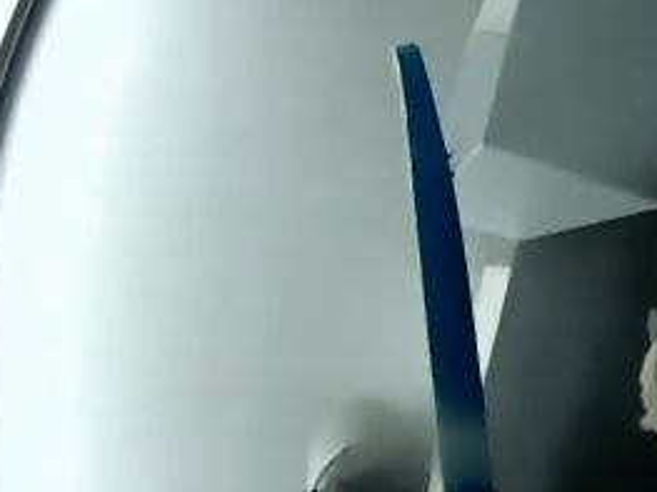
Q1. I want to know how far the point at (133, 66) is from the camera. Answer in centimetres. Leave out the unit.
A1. 171.2

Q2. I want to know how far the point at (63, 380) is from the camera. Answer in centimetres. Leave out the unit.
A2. 172.7

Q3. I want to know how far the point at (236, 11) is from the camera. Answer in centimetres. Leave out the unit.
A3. 167.4

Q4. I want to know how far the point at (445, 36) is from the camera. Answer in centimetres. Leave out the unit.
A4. 159.7

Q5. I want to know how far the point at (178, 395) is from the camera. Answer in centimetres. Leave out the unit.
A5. 167.2

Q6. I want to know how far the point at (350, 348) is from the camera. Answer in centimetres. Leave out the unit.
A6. 161.7

